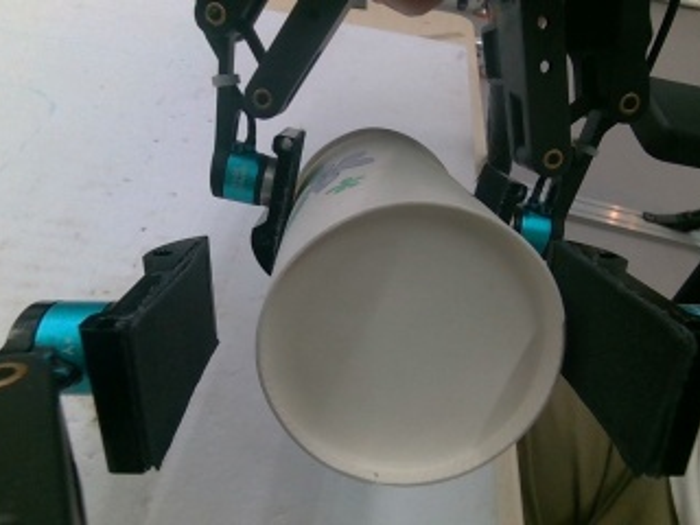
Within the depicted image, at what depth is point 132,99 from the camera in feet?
1.13

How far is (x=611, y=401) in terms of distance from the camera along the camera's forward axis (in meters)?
0.08

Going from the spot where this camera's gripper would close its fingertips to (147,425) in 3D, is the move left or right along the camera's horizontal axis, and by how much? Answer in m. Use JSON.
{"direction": "left", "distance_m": 0.038}

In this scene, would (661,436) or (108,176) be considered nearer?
(661,436)

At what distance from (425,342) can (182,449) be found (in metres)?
0.16

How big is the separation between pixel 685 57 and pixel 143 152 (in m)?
2.23

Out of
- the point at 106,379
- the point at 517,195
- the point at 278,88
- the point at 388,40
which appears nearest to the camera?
the point at 106,379

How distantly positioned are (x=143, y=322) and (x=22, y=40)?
1.412 feet

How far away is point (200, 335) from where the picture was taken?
0.09 metres

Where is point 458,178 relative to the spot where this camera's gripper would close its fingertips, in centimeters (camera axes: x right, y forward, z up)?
(6.9, 22.4, 6.1)

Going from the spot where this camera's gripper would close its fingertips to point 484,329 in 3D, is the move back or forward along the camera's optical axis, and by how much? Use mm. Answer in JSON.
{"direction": "back", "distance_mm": 34}

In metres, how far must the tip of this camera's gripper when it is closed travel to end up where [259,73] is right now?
0.06

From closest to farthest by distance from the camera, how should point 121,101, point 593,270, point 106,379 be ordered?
point 106,379 < point 593,270 < point 121,101

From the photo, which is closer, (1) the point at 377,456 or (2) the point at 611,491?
(1) the point at 377,456

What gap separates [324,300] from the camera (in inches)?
2.92

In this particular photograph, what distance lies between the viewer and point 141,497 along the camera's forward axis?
0.18 meters

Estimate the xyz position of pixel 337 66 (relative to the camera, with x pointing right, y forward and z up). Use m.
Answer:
(-0.011, 0.410, 0.170)

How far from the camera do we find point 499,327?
0.256ft

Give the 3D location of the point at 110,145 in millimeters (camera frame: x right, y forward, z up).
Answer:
(-160, 310, 78)

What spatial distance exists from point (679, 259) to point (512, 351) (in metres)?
1.28

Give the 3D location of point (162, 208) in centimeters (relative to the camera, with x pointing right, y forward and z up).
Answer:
(-11.3, 28.2, 3.2)

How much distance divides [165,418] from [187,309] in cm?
2.0

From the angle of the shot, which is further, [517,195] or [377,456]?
[517,195]

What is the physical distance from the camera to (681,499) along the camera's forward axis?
276 millimetres

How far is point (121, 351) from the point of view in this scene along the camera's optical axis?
6.8 centimetres

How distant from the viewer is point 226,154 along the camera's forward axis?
131 millimetres

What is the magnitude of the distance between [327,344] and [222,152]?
0.253 ft
